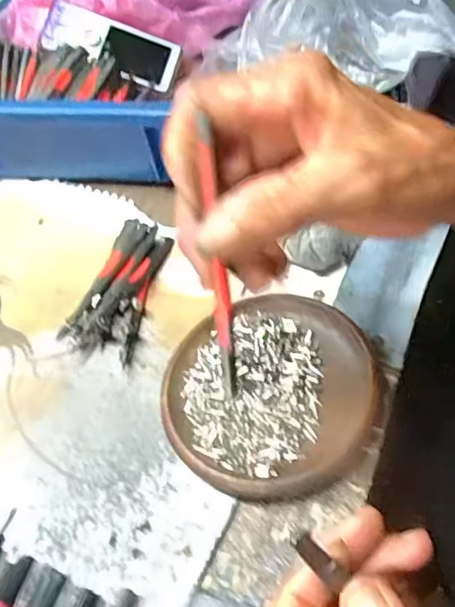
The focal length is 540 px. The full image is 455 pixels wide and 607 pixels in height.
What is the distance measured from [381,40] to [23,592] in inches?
16.61

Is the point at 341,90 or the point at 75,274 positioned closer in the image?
the point at 341,90

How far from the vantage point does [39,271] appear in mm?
403

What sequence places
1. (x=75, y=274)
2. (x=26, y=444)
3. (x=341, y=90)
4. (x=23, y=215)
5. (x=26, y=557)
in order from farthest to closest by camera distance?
(x=23, y=215)
(x=75, y=274)
(x=26, y=444)
(x=26, y=557)
(x=341, y=90)

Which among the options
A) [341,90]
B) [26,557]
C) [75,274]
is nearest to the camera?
[341,90]

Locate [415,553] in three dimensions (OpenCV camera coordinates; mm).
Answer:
(69, 91, 196)

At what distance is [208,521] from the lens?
0.881 ft

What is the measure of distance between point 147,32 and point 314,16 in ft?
0.63

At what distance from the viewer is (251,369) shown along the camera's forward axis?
30.7 centimetres

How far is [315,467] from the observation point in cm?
26.5

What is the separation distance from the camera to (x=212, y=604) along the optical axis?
23.8 cm

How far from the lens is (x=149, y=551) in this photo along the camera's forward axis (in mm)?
266

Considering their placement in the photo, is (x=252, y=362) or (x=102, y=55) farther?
(x=102, y=55)

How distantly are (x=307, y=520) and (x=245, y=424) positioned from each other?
0.06m

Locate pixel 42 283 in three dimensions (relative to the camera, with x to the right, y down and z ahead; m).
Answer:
(-0.126, -0.015, 0.394)

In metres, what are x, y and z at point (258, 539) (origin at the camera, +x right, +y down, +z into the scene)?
(0.016, 0.111, 0.264)

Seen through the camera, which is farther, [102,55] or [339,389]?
[102,55]

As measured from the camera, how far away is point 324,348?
0.31 m

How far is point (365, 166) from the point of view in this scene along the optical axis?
0.17 metres

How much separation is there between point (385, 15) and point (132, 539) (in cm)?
40.5

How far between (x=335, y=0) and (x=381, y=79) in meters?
0.07

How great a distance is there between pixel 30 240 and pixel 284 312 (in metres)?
0.21

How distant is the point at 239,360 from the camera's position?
1.009 feet
